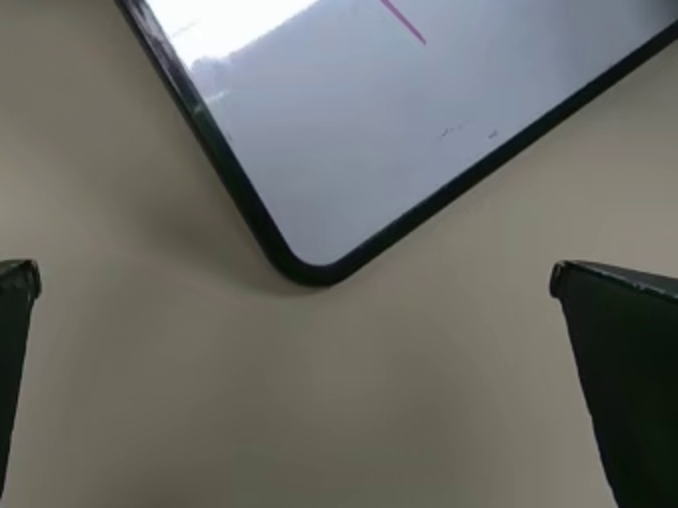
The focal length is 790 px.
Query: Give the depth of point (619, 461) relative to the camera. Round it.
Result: 4 inches.
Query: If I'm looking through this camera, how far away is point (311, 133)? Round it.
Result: 7 inches.
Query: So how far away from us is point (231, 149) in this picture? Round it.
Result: 7 inches.
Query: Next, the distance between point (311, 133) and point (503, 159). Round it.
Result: 2 inches.
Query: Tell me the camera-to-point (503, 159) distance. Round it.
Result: 8 inches.
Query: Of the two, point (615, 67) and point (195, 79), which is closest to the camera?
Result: Point (195, 79).
